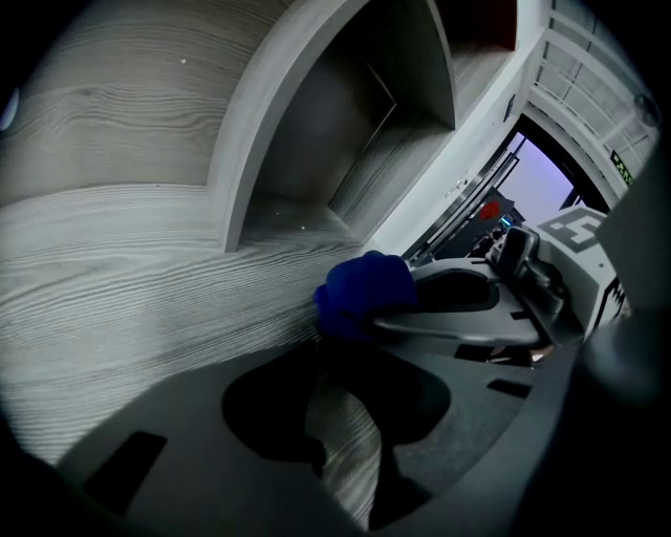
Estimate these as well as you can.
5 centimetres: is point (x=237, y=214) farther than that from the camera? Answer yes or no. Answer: yes
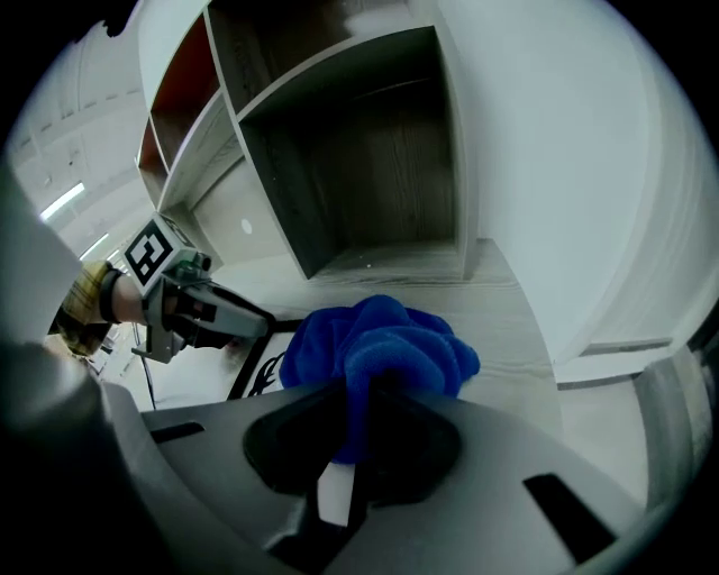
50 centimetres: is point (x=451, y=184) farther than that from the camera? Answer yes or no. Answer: no
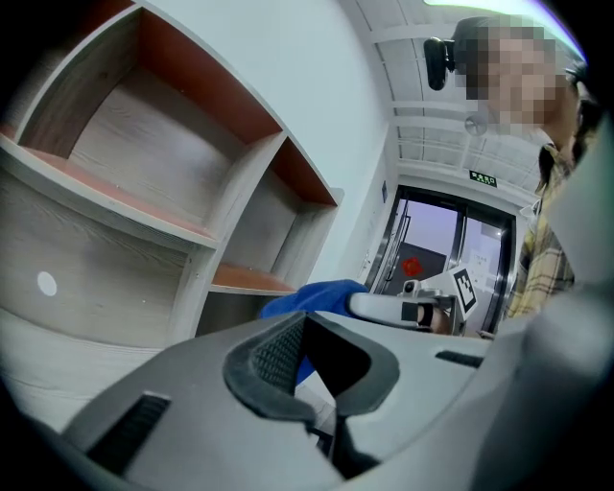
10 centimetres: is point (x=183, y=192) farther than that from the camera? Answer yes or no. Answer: yes
